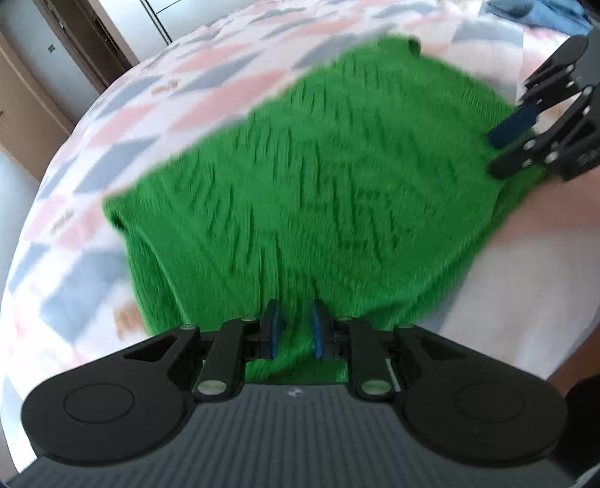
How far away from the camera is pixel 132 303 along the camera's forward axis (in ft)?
0.650

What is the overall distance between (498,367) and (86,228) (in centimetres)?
43.5

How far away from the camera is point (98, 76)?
2199 mm

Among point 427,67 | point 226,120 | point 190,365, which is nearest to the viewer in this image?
point 190,365

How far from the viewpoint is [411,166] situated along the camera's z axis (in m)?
0.177

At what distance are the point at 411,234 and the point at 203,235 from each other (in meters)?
0.133

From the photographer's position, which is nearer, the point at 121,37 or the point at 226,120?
the point at 226,120

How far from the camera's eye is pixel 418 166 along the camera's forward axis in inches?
6.93

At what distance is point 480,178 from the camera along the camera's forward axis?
159 millimetres

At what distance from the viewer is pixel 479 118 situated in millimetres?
190

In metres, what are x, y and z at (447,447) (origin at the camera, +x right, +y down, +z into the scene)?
(0.029, 0.040, 0.037)

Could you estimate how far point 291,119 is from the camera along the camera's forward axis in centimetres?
22.9

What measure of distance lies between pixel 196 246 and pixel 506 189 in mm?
219

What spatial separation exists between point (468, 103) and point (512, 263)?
0.161 meters

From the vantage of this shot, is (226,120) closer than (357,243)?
No

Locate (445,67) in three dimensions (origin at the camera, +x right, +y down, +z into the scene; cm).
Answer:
(16.9, -19.2, 23.7)

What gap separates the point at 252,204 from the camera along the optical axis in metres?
0.191

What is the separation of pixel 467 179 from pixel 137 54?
7.296 feet

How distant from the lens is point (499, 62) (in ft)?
0.785

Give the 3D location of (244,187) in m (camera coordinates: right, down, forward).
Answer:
(-0.038, -0.038, 0.201)

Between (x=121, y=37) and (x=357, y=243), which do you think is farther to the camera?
(x=121, y=37)

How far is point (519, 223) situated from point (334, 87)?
0.205 m

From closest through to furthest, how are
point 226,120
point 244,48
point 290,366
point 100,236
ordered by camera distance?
point 290,366 → point 100,236 → point 226,120 → point 244,48
